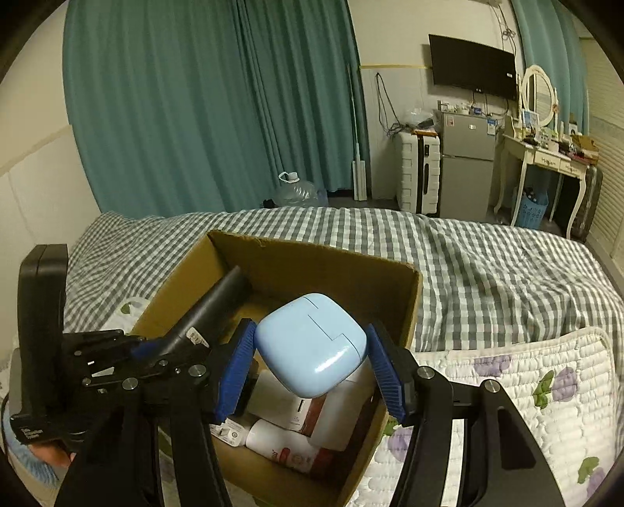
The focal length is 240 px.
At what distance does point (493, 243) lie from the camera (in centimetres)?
31.5

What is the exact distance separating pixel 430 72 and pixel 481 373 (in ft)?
6.48

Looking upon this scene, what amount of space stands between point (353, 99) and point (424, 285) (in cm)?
188.7

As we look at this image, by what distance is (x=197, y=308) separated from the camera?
189 mm

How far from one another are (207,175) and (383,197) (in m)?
1.46

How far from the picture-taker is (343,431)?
0.16m

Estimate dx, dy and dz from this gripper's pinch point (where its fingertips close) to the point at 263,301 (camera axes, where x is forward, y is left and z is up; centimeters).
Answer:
(16.9, 6.2, -1.4)

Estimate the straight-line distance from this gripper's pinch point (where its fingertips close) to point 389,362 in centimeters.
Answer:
5.4

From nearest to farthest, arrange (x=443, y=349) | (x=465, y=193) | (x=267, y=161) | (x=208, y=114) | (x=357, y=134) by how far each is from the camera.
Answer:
(x=443, y=349) → (x=208, y=114) → (x=465, y=193) → (x=357, y=134) → (x=267, y=161)

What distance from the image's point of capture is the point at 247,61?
1460 mm

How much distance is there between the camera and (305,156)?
2.01 metres

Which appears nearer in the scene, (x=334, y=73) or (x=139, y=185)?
(x=139, y=185)

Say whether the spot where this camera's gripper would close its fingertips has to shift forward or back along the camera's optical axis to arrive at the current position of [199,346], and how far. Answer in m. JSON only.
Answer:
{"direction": "forward", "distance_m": 0.044}

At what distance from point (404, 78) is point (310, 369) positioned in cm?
200.7

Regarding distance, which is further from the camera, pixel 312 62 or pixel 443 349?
pixel 312 62

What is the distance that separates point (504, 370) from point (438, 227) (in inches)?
9.50

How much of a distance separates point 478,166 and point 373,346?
5.642 ft

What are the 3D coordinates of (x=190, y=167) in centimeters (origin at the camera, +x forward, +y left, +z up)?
(119.9, 70.3, 54.8)

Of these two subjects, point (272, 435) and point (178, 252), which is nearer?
point (272, 435)

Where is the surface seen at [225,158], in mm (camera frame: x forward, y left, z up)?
(1489, 598, 717)

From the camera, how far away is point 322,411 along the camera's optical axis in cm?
17.5

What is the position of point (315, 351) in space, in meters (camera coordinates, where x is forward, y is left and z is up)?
(0.098, -0.002, -0.038)

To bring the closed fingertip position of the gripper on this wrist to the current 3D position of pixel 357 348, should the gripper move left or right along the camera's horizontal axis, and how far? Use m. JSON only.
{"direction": "right", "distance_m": 0.020}

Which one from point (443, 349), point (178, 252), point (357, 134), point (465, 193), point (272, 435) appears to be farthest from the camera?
point (357, 134)

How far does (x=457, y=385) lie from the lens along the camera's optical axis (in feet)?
0.22

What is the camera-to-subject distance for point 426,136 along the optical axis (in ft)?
4.03

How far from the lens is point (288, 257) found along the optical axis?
0.732ft
